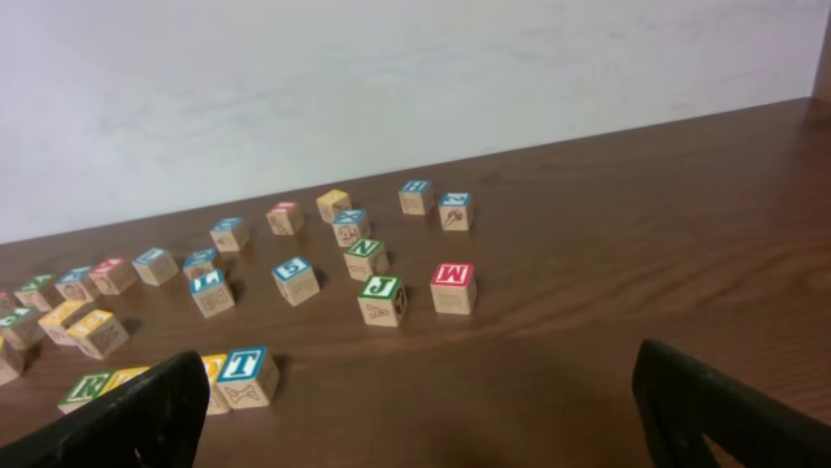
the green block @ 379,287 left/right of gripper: left
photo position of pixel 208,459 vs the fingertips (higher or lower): lower
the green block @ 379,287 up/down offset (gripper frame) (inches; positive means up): -4.4
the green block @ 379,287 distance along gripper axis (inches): 8.7
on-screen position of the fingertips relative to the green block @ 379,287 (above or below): below
